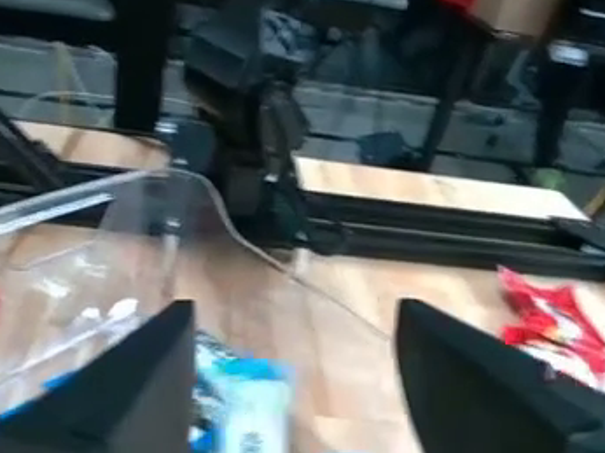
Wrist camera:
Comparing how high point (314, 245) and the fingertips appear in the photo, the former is higher.
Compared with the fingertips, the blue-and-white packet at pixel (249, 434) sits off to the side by 12mm left.
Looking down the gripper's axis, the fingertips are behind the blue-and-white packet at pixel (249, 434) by 145mm.
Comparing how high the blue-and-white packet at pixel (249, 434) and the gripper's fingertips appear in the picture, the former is lower.
